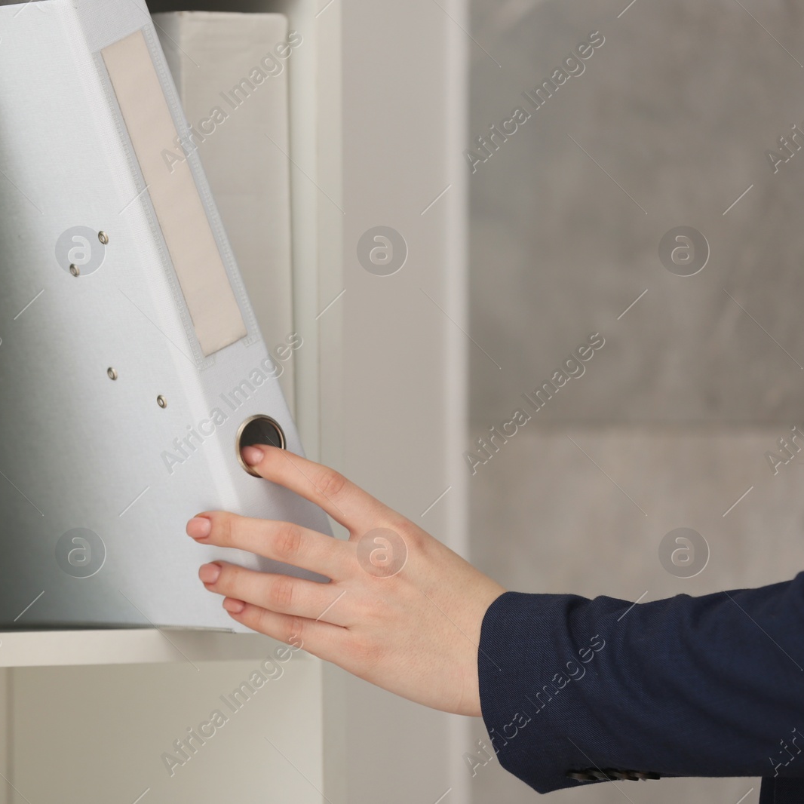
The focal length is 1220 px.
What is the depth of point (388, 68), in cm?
86.0
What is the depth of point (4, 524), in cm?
81.2
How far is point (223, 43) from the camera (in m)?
0.821
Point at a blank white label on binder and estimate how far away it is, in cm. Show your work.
Pixel: (174, 194)
Edge pixels: (121, 40), (225, 344)
Apparent size = sqrt((225 - 121)^2 + (344 - 40)^2) = 321 px
Physical size ≈ 17.2 cm
Distance from the camera = focal length * physical size / apparent size = 1220 * 17.2 / 321 = 65.4 cm
